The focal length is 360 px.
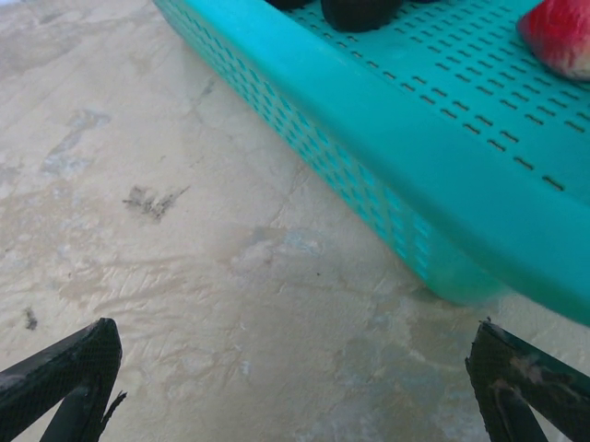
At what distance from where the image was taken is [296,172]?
18.9cm

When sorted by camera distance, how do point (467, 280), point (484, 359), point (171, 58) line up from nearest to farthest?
point (484, 359), point (467, 280), point (171, 58)

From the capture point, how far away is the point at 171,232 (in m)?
0.178

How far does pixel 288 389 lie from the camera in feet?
0.434

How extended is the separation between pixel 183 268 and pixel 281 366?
0.063m

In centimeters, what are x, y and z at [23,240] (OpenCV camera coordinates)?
(-14.1, 1.2, 18.8)

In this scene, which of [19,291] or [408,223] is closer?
[408,223]

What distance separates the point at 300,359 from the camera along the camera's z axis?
0.137 m

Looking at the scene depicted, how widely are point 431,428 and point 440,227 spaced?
0.076m

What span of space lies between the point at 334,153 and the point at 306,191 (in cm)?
5.0

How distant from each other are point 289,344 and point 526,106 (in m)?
0.170

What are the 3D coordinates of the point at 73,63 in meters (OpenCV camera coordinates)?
(-0.170, -0.120, 0.279)

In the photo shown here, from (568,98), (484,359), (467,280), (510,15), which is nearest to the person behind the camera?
(484,359)

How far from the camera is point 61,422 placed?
0.250ft

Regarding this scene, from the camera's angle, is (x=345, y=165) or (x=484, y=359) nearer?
(x=484, y=359)

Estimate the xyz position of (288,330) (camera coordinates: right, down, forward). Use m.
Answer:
(-0.002, 0.044, 0.144)

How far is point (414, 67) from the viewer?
21.6cm

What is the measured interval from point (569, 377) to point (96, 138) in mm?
248

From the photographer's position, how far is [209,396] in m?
0.134

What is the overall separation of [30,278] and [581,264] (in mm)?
212

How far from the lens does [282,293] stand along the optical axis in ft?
0.503

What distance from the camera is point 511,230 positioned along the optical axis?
78 millimetres

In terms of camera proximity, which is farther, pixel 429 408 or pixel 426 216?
pixel 429 408
